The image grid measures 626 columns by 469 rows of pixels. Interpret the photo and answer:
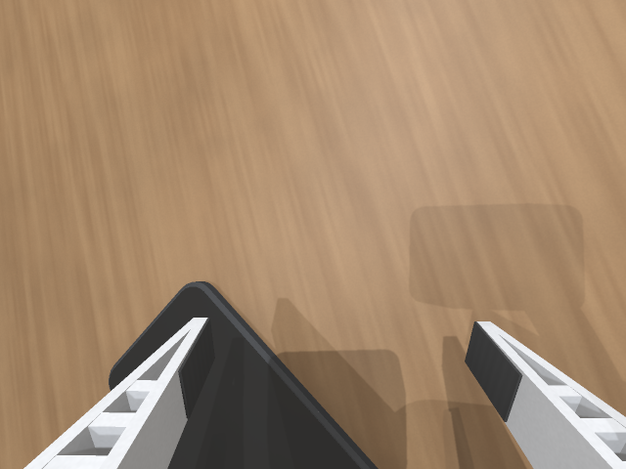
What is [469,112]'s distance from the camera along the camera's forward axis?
12.1 centimetres

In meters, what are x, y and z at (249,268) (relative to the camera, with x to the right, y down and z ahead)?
(-0.030, 0.016, 0.135)

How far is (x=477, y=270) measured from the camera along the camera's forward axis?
11.5cm

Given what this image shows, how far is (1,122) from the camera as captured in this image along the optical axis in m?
0.179

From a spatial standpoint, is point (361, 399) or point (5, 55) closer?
point (361, 399)

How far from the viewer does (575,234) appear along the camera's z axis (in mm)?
109

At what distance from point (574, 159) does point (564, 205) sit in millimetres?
18

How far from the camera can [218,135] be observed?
14.6 centimetres

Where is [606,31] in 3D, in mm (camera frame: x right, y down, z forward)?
(115, -80, 113)

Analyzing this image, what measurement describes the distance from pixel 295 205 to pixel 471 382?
10.2cm

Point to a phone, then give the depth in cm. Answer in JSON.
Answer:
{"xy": [243, 398], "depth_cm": 12.2}

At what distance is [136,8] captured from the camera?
165 millimetres

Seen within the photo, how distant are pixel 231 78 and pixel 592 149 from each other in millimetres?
160

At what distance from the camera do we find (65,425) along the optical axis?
5.85 inches

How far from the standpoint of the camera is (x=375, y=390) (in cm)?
11.9

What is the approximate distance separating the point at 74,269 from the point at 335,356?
0.481 feet

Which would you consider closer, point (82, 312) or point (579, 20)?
point (579, 20)

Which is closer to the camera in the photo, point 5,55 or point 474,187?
point 474,187
